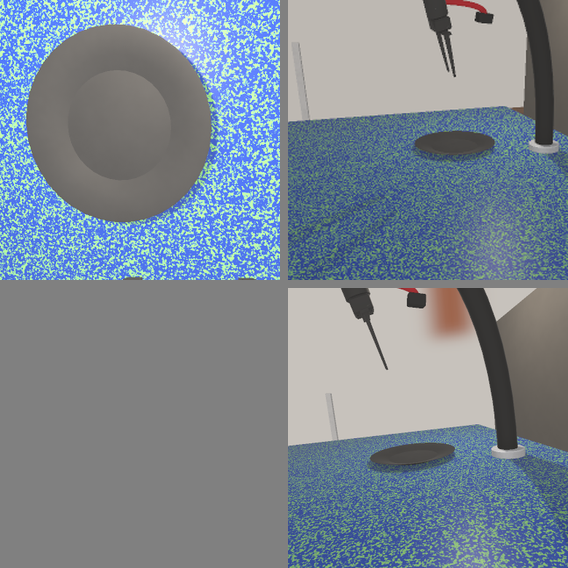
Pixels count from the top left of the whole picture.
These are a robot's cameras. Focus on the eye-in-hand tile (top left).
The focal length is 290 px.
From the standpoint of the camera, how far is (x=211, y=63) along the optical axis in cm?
35.7

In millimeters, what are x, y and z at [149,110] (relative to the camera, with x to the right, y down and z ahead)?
(14, -39, 388)

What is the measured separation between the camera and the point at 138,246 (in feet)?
1.374

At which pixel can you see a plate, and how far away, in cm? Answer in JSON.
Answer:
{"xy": [119, 123], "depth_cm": 40.5}

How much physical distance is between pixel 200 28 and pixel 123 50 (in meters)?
0.103

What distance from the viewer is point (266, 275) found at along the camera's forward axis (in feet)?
1.177

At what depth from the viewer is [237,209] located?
36.4 cm

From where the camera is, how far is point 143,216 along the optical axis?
392 mm

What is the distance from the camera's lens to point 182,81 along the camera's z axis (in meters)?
0.359

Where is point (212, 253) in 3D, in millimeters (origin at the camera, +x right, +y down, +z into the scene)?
(99, 155, 381)

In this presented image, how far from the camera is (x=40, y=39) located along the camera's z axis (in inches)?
17.26

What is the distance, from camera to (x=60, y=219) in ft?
1.505

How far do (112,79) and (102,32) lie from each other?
0.198ft
